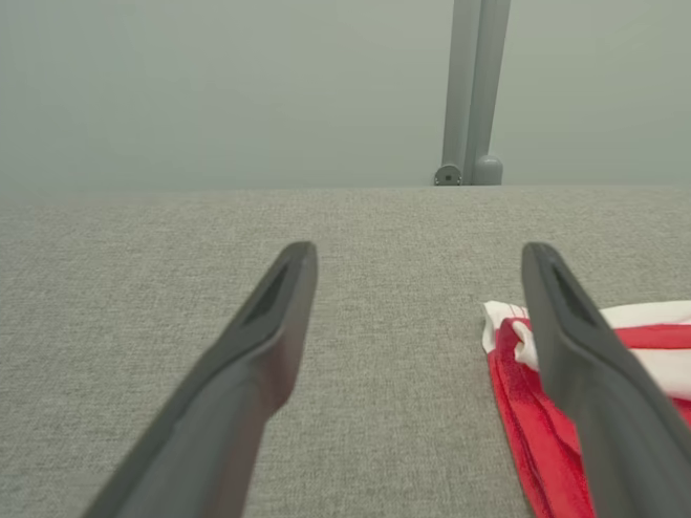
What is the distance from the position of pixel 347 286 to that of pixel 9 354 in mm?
146

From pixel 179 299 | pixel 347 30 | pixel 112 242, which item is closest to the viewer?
pixel 179 299

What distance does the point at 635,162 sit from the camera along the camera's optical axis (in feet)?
2.22

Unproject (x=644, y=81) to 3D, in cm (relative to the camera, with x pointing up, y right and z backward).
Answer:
(22.9, 38.5, -60.9)

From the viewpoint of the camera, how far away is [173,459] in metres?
0.06

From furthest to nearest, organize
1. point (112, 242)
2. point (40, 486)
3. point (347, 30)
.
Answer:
point (347, 30) → point (112, 242) → point (40, 486)

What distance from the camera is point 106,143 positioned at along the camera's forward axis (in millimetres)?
640

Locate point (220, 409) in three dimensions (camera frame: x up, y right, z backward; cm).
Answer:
(-1.9, -1.6, -7.0)

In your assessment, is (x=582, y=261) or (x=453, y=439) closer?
(x=453, y=439)

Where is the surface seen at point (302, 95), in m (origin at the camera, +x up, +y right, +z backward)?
(0.194, -0.049, -0.608)

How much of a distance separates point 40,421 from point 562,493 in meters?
0.18

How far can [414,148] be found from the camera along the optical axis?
0.65 metres

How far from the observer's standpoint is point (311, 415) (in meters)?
0.20

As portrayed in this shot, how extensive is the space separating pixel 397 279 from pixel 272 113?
420 mm

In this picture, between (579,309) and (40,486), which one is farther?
(40,486)

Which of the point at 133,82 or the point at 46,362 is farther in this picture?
the point at 133,82

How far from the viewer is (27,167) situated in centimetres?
65.8

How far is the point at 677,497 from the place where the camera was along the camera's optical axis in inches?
2.18

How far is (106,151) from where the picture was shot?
25.47 inches

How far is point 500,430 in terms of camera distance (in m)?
0.19

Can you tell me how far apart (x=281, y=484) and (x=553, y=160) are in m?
0.62

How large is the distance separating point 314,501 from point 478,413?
2.64 inches

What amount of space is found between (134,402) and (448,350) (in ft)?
0.41
